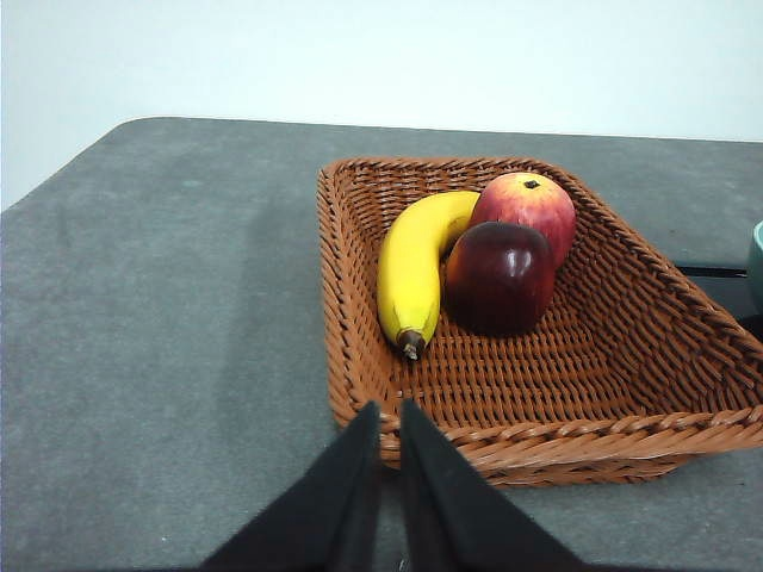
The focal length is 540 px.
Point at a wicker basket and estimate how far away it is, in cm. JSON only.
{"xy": [637, 375], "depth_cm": 28.9}
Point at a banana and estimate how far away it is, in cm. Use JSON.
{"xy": [430, 225], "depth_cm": 35.8}
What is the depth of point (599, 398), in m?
0.285
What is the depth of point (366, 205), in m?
0.418
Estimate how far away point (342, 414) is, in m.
0.198
